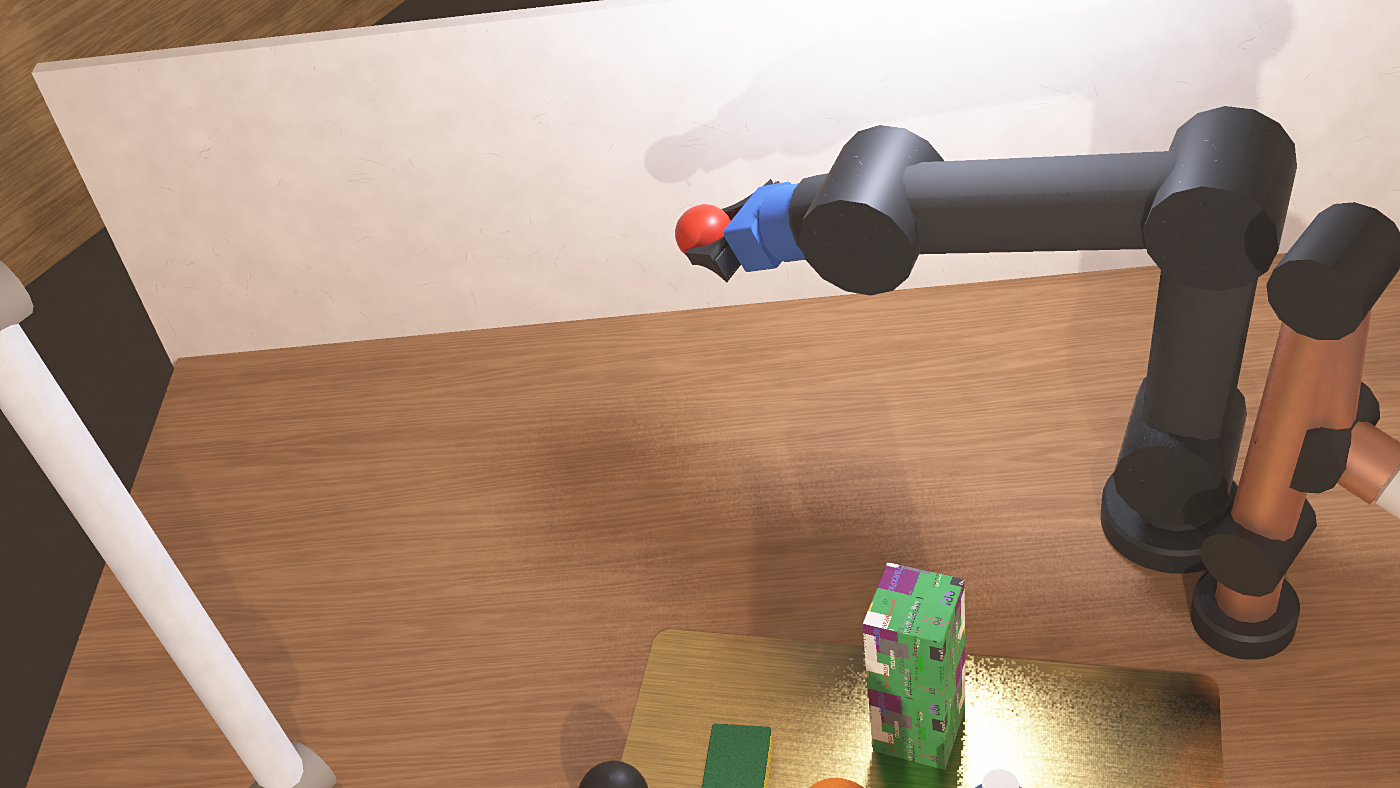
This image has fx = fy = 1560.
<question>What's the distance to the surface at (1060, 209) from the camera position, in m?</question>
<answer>About 1.35 m</answer>
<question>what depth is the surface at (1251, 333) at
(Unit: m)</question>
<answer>About 1.82 m</answer>
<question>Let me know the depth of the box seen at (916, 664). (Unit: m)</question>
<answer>About 1.35 m</answer>
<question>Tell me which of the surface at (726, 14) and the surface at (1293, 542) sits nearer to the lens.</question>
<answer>The surface at (1293, 542)</answer>
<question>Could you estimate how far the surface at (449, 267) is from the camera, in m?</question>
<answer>About 1.93 m</answer>
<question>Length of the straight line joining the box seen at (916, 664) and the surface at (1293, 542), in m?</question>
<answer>About 0.37 m</answer>
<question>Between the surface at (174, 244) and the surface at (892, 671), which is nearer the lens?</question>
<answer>The surface at (892, 671)</answer>
